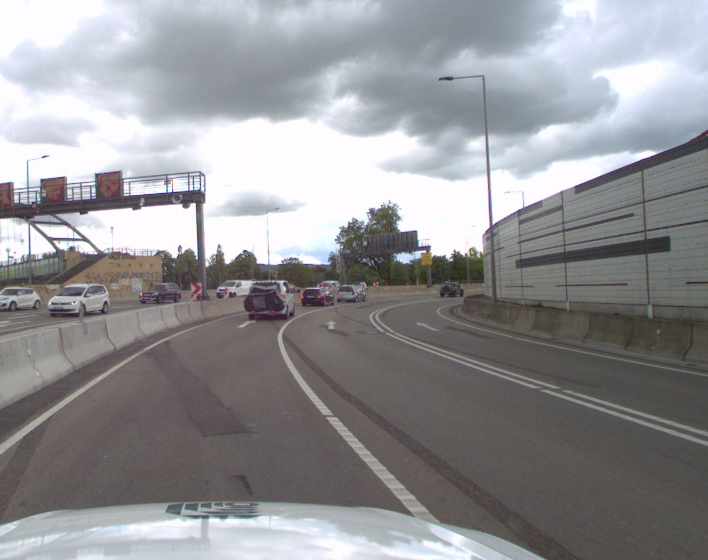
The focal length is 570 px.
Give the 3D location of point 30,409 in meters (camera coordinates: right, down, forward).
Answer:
(-4.14, 1.65, 6.51)

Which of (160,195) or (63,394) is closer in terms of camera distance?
(63,394)

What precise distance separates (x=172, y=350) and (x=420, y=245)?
70.3 meters

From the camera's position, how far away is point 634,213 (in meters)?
19.0

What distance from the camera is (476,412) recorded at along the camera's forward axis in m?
7.67

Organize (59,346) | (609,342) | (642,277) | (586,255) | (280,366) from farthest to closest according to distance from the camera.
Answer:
(586,255) → (642,277) → (609,342) → (280,366) → (59,346)

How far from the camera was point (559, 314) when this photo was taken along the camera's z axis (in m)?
20.7

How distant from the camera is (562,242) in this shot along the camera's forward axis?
78.0 feet

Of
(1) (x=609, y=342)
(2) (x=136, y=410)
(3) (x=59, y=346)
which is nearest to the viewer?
(2) (x=136, y=410)

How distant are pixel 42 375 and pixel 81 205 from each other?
23480 mm

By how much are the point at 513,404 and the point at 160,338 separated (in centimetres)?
1130

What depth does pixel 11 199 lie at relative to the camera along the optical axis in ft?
97.2

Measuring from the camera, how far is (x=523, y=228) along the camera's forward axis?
92.3 feet

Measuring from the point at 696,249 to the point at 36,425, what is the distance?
15968mm

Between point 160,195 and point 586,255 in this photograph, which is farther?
point 160,195

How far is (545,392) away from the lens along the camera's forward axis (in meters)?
9.35

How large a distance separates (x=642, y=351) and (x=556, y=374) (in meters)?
5.46

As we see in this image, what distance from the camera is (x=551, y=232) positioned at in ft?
81.8

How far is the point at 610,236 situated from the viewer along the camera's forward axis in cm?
2042

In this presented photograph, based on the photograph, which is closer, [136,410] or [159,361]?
[136,410]

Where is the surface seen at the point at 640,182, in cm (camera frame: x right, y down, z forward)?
(758, -269, 1871)

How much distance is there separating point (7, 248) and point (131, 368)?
4370cm

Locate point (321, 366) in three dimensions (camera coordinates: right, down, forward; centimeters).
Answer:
(-75, 167, 1137)
